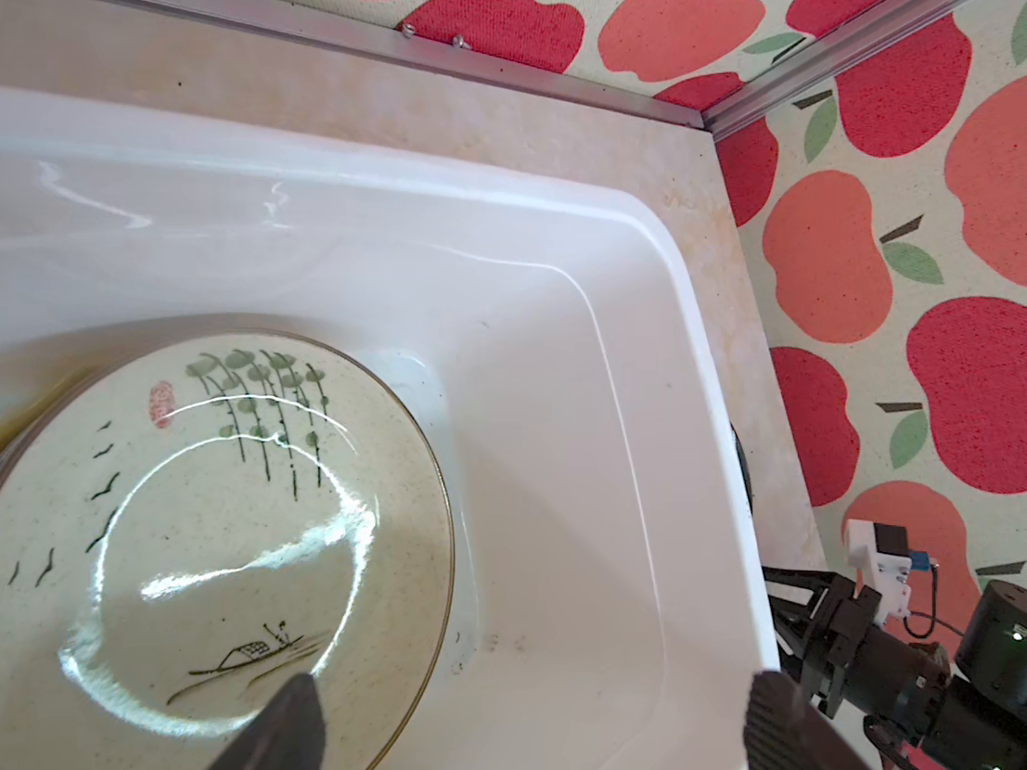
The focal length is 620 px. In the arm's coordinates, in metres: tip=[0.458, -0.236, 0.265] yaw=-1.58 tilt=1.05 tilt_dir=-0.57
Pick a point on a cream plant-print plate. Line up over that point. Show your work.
Cream plant-print plate: at (202, 544)
Where the gripper would land: (184, 637)
Offset right in the picture ~ 0.001 m
Offset up in the picture ~ 0.031 m
Picture right, in the arm's axes = (cos(yaw), sin(yaw)) = (cos(-1.58), sin(-1.58)) = (-0.009, -1.000)
Picture up, in the arm's axes = (-sin(yaw), cos(yaw)) = (1.000, -0.009)
Move = offset right * picture right + offset up * picture up = 0.001 * (-0.009, -1.000) + 0.031 * (1.000, -0.009) = (0.031, -0.001) m
Goal = tip + move = (0.458, -0.236) + (0.031, -0.001) = (0.489, -0.237) m
Length of the move = sqrt(0.031**2 + (-0.001)**2) = 0.031 m
Lined up before moving (within 0.02 m)? 0.031 >= 0.02, so no
